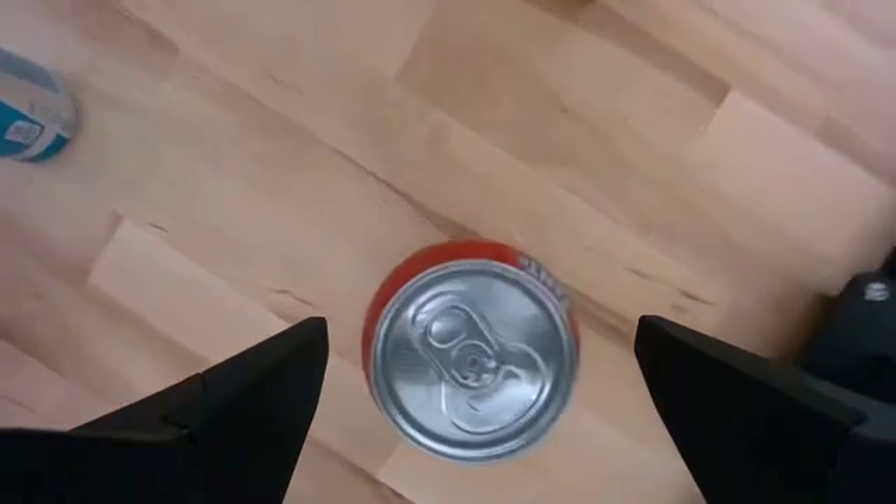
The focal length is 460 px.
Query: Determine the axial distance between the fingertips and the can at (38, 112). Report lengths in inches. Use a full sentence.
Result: For the fingertips to be even with the can at (38, 112), the arm must advance 5.2 inches.
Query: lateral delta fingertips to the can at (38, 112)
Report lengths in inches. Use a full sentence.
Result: The left/right displacement of the can at (38, 112) relative to the tool tip is 8.1 inches to the left.
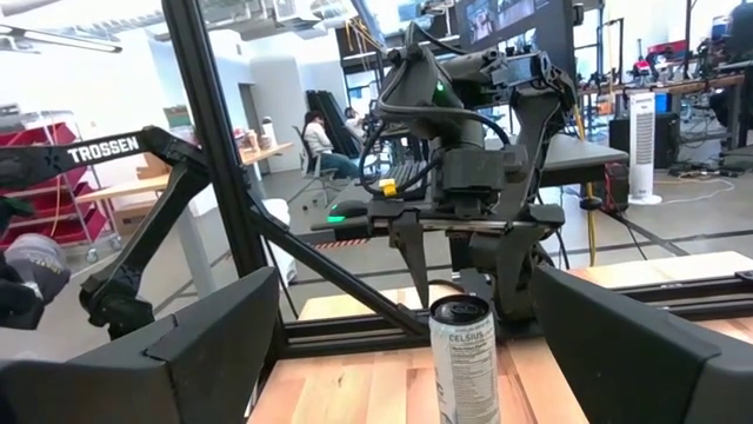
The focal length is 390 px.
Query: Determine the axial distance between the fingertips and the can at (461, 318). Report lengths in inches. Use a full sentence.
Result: For the fingertips to be even with the can at (461, 318), the arm must advance 7.1 inches.
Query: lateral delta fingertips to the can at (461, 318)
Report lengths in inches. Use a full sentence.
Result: The left/right displacement of the can at (461, 318) relative to the tool tip is 2.5 inches to the right.
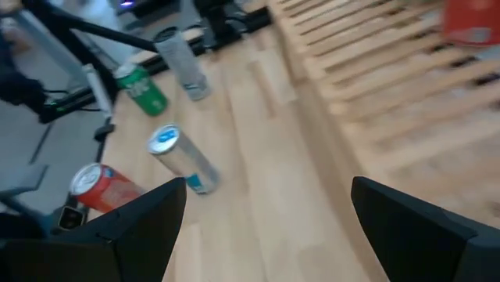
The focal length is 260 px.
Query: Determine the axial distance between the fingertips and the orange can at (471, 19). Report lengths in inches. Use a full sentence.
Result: For the fingertips to be even with the orange can at (471, 19), the arm must advance 5.3 inches.
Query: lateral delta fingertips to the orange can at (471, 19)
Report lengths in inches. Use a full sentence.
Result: The left/right displacement of the orange can at (471, 19) relative to the tool tip is 6.8 inches to the right.
